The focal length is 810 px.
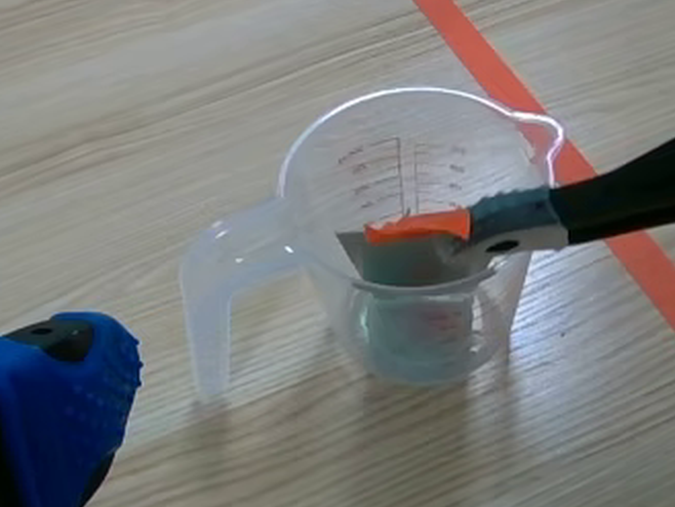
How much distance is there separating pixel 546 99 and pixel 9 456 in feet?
1.223

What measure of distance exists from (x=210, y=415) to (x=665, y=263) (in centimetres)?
20.6

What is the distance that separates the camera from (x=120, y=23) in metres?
0.489

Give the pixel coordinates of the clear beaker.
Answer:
(323, 226)

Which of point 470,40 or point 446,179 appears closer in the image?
point 446,179

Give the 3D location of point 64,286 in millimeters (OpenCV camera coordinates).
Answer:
(-124, 15, 372)

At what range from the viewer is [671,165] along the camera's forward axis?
177 mm

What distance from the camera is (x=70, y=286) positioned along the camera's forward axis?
1.220 ft

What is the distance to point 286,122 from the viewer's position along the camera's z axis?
1.396 feet

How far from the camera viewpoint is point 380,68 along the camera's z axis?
0.444 m

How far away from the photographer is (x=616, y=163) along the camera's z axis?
388mm

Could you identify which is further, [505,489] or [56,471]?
[505,489]

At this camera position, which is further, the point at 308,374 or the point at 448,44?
the point at 448,44

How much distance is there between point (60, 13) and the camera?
0.501 meters

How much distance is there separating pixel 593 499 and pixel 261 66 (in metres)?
0.289

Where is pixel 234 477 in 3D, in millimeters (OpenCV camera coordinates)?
(-39, 86, 307)

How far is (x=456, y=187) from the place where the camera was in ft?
1.053
